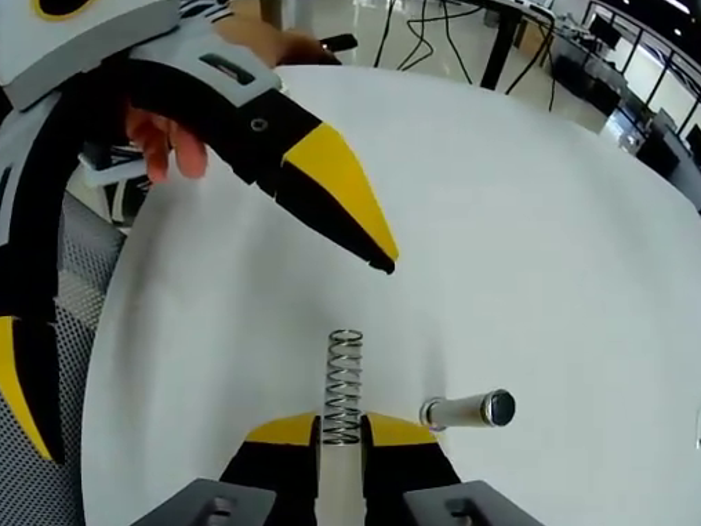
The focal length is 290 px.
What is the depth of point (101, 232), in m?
0.153
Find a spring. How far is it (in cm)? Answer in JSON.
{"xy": [341, 417], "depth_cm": 12.1}
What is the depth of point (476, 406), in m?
0.075
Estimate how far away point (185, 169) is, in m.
0.116
